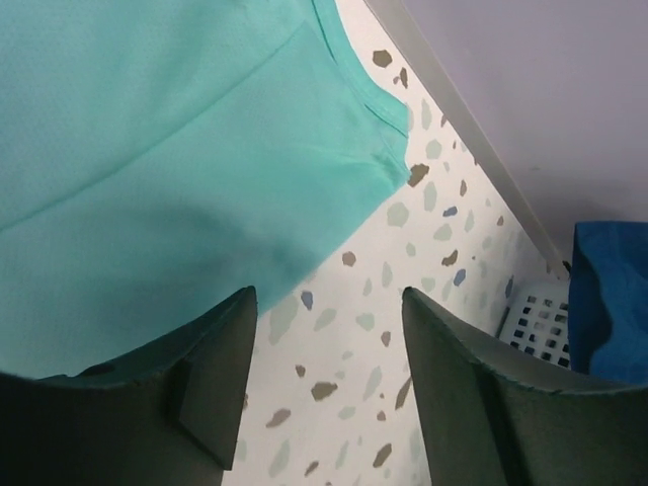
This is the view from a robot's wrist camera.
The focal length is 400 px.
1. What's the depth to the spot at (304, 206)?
18.3 cm
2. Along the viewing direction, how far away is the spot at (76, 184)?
12.3 cm
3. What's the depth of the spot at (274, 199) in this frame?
17.2 cm
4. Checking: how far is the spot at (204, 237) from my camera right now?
15.4 cm
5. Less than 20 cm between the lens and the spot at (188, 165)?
yes
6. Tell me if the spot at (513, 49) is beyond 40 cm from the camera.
no
